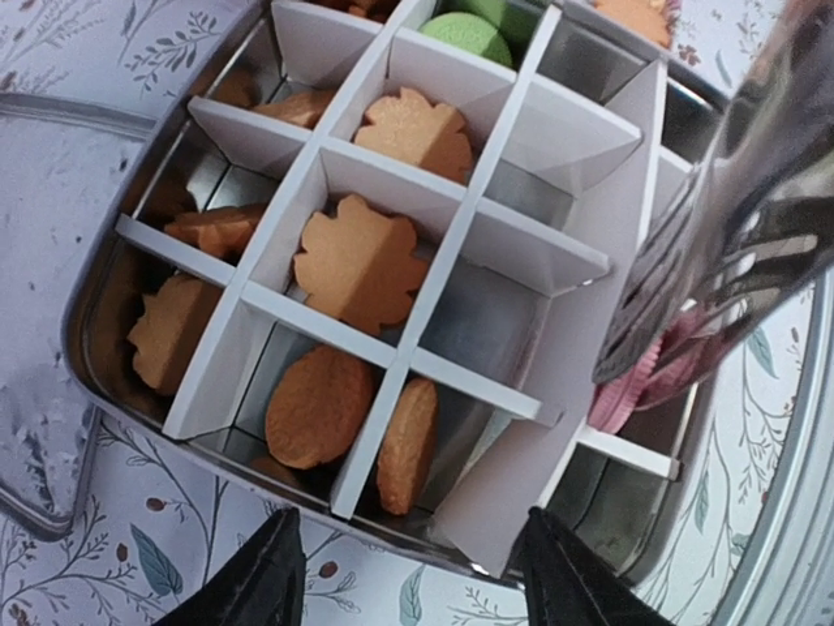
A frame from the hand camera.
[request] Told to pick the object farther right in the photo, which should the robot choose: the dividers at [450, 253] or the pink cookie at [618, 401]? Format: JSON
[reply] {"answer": "the pink cookie"}
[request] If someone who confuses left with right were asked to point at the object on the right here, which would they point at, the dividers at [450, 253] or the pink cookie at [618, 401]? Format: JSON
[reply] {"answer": "the dividers"}
